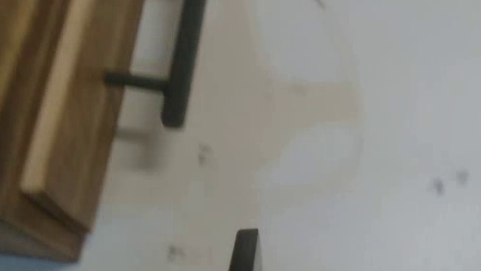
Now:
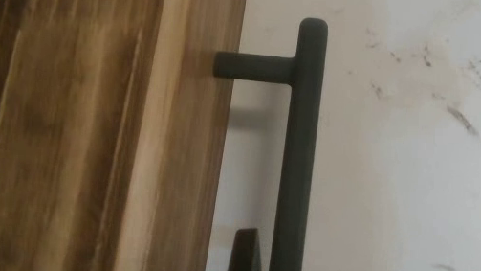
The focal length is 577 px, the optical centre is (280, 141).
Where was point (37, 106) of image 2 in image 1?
out of view
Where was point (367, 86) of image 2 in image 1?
out of view
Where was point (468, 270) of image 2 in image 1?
[314, 91]
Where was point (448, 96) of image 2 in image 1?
out of view
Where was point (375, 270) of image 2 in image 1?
[251, 90]
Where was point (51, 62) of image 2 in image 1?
out of view
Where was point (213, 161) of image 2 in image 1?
[136, 4]
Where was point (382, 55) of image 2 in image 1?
out of view
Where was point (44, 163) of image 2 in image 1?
out of view
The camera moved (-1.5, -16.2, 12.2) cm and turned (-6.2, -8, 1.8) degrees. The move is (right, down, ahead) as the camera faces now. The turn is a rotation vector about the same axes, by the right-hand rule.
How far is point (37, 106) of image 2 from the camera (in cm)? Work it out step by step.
In image 1: out of view, so can't triangulate
Depth ≈ 22.0 cm
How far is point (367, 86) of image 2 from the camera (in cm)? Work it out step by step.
In image 1: out of view, so can't triangulate
Depth ≈ 35.4 cm
